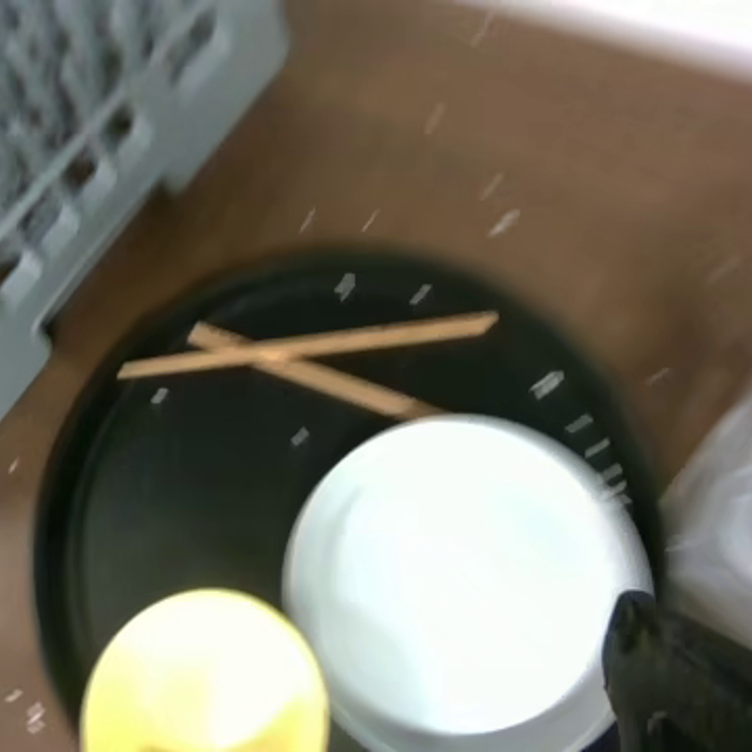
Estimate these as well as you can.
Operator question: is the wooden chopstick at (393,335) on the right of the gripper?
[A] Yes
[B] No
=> A
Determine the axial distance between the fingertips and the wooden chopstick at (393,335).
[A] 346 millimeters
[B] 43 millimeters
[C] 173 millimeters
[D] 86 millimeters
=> A
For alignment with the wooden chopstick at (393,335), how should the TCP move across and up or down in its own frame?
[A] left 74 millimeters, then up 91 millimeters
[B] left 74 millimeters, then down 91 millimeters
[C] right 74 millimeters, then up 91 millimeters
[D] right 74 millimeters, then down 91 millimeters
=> D
